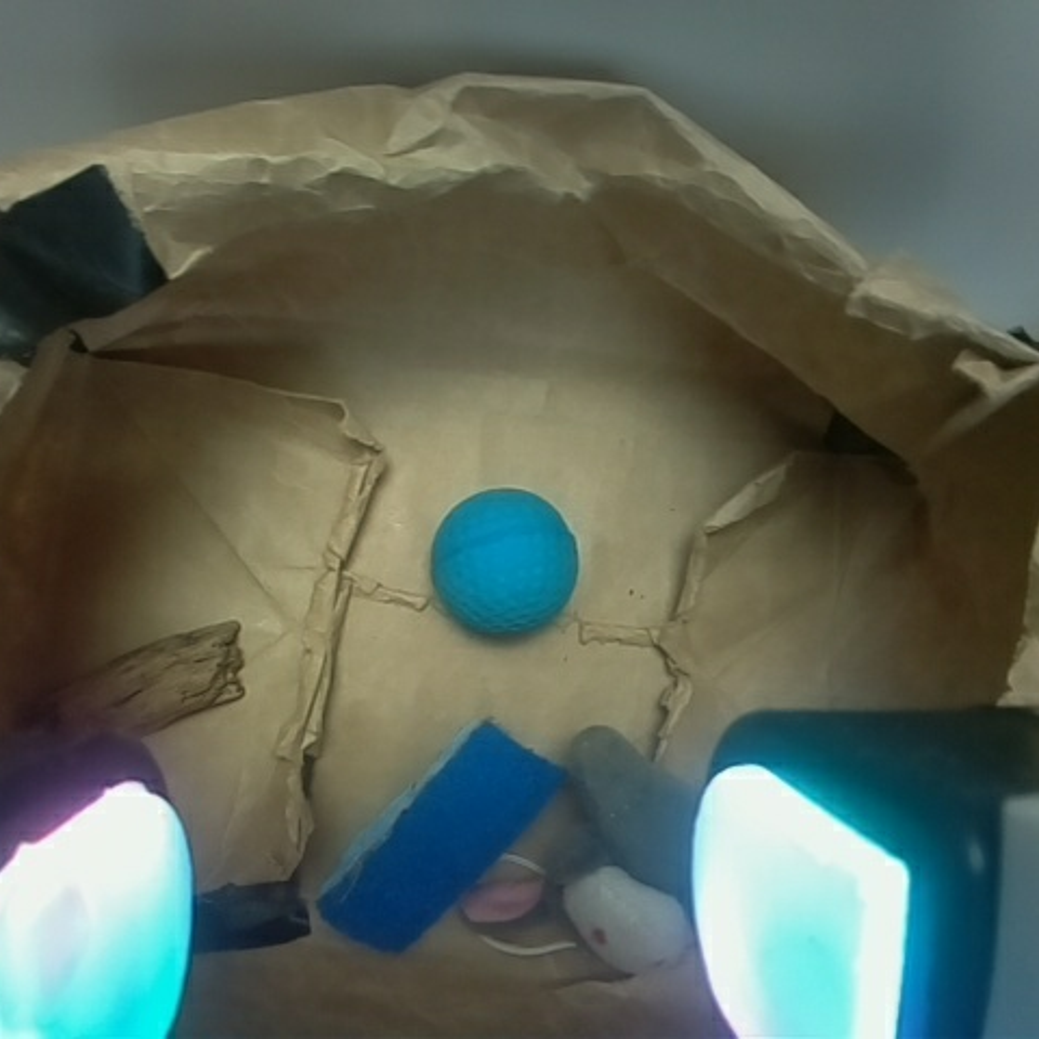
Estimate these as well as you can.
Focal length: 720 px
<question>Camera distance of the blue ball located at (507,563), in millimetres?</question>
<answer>193 mm</answer>
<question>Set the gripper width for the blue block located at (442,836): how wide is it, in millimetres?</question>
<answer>31 mm</answer>
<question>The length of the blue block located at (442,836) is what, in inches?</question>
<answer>2.8 in</answer>
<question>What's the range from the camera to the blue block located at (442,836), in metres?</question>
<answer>0.197 m</answer>
